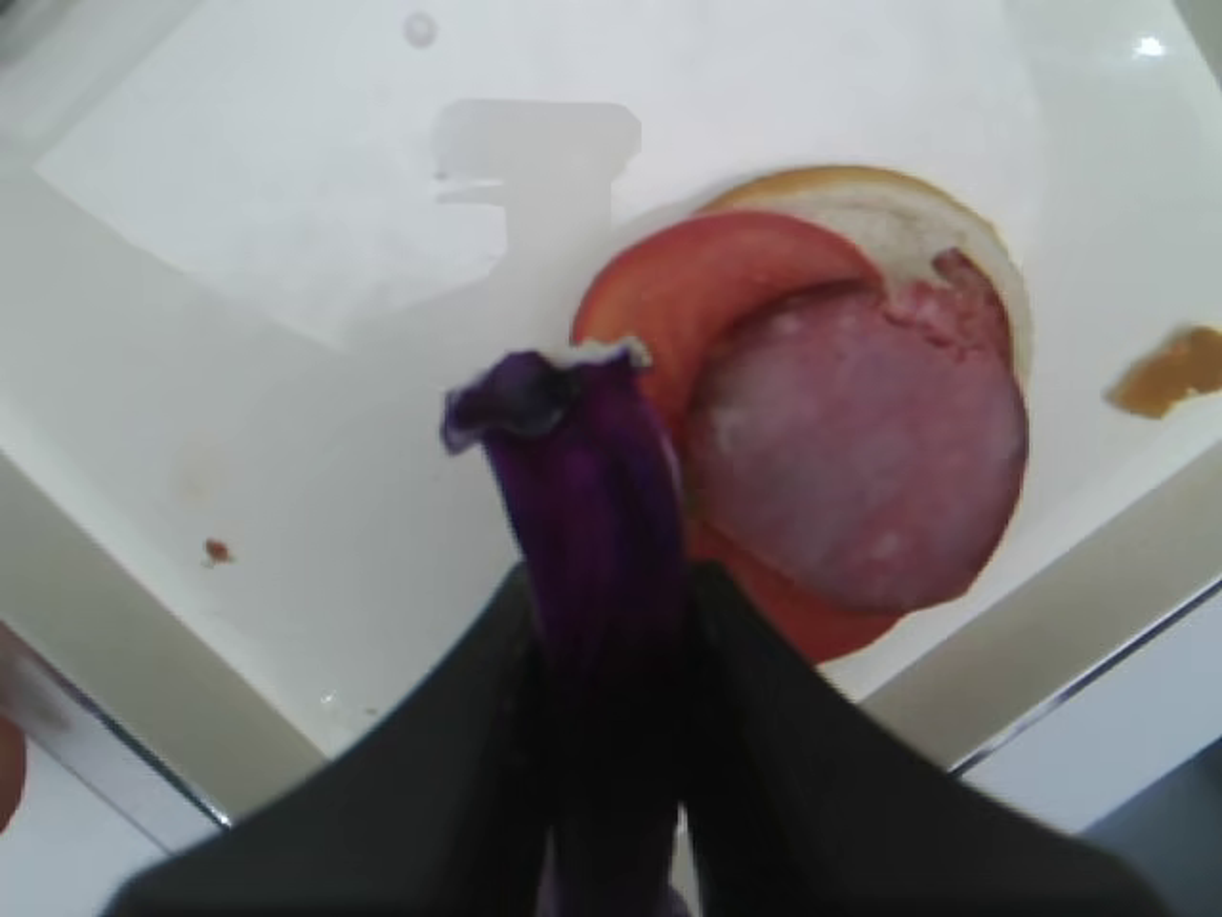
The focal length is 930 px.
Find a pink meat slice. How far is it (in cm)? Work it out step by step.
Pixel: (854, 449)
Endpoints: (686, 447), (1026, 447)
Size in pixels = 1026 - 686 = 340 px
Actual size: about 6.0 cm
Distance from the camera = focal length * actual size / size in pixels = 930 * 6.0 / 340 = 16.4 cm
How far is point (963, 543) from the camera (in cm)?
17.0
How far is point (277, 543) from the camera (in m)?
0.20
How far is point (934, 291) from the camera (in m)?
0.16
